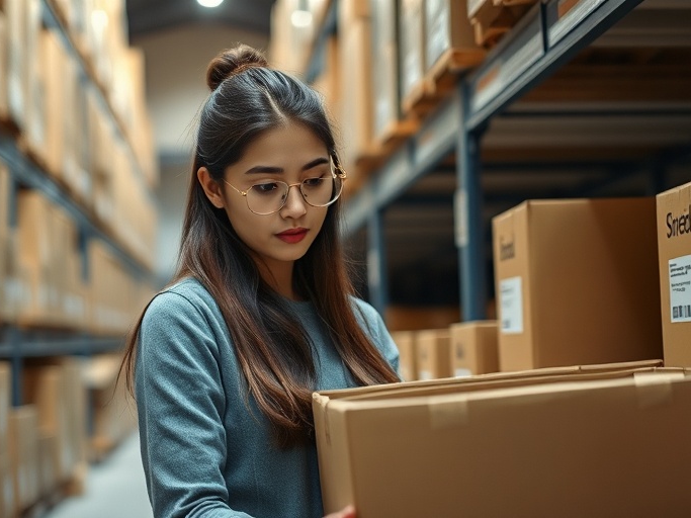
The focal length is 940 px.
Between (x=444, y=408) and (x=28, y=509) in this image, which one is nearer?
(x=444, y=408)

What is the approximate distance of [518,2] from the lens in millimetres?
2313

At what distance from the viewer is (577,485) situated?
1.23m

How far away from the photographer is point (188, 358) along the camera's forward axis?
1.53m

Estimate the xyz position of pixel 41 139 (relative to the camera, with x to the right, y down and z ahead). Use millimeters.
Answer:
(-1658, -656, 5208)

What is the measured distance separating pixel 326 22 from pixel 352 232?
1534 mm

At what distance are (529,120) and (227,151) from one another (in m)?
1.89

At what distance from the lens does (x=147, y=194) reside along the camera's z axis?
42.9 ft

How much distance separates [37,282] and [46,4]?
166 cm

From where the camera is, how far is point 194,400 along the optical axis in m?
1.52

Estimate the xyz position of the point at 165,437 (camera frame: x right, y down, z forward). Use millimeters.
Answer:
(-281, 279, 1479)

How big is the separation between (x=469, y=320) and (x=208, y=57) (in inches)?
489

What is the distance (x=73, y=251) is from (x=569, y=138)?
13.1 ft

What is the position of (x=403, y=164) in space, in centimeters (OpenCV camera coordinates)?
(26, -43, 427)

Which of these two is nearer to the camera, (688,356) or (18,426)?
(688,356)

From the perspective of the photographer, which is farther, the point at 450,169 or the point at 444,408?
the point at 450,169

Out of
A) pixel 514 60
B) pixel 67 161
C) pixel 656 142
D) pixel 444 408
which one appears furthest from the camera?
pixel 67 161

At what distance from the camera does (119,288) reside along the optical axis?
9.98 m

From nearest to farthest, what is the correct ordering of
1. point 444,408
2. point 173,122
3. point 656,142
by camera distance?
point 444,408 → point 656,142 → point 173,122

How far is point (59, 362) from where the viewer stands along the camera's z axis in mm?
6451

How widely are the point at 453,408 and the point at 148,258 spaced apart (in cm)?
1216

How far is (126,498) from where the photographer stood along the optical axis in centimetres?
630

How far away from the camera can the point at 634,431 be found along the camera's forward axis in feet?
4.09
